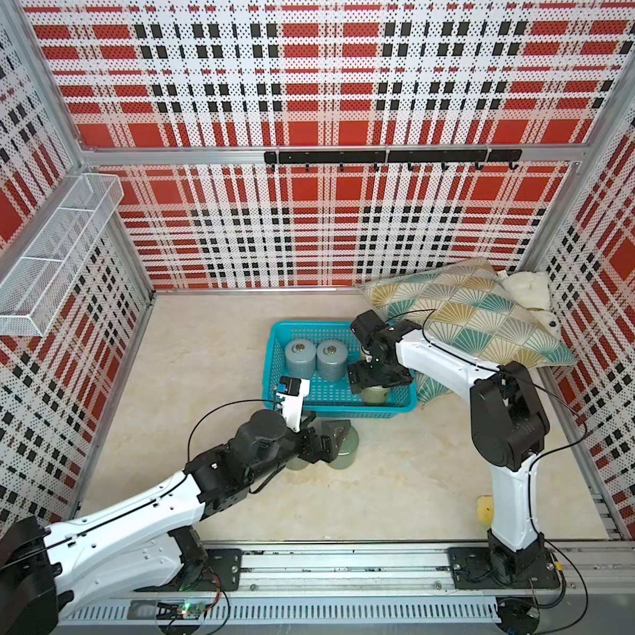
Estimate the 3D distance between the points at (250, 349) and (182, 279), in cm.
36.6
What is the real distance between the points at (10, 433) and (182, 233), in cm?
64.7
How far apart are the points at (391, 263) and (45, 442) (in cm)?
101.7
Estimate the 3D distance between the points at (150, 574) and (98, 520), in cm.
18.2
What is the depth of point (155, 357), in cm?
109.2
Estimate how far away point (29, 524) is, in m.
0.437
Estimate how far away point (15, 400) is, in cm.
73.2
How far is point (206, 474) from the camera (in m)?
0.568
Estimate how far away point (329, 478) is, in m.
0.872
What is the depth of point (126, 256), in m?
1.125
